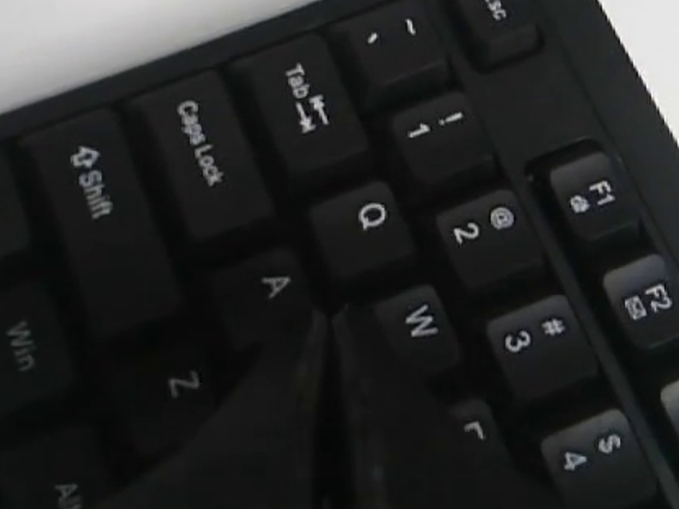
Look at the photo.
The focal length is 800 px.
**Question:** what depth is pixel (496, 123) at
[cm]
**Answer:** 13.7 cm

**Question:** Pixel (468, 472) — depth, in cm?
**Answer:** 7.4 cm

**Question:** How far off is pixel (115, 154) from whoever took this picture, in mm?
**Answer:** 132 mm

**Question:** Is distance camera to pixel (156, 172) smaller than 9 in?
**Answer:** Yes

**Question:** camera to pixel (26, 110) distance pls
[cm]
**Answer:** 13.6 cm

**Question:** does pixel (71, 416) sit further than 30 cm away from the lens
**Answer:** No

